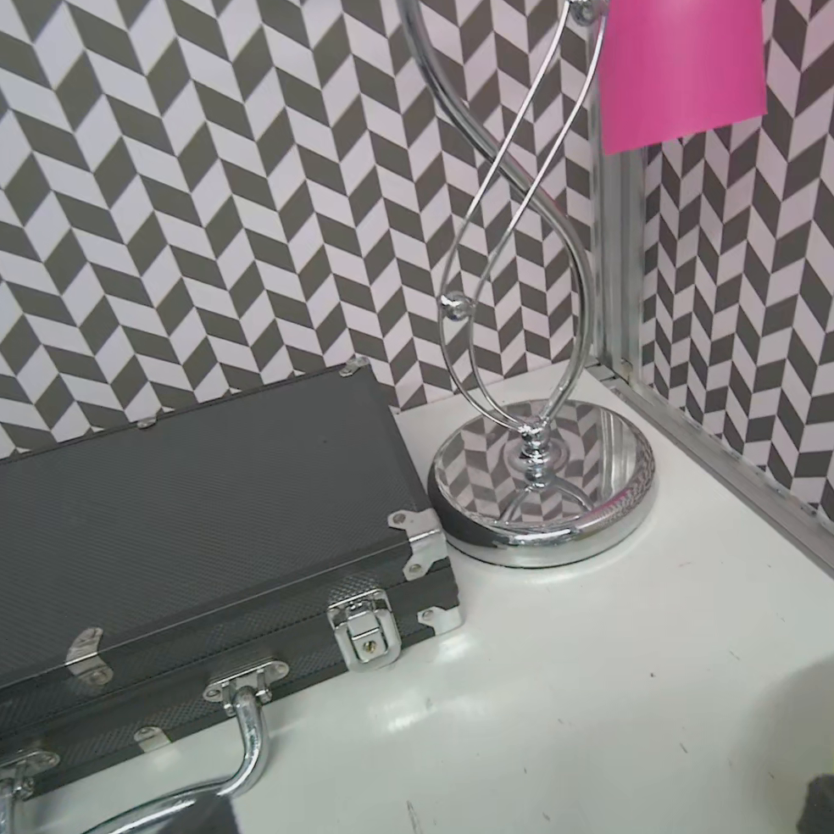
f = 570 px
1. If we only count the gripper's forward direction, how far is the chrome handle at (10, 786) from the fingertips? In cm, please. Reply in plain English.
Close to 10.7 cm.
2. Tell me how far the end effector's fingertips are from the large ribbed black case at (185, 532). In cm, please. Reply in plain English.
About 26.3 cm from the large ribbed black case.
3. Am I to the right of the chrome handle at (10, 786), meaning I should slide left?
yes
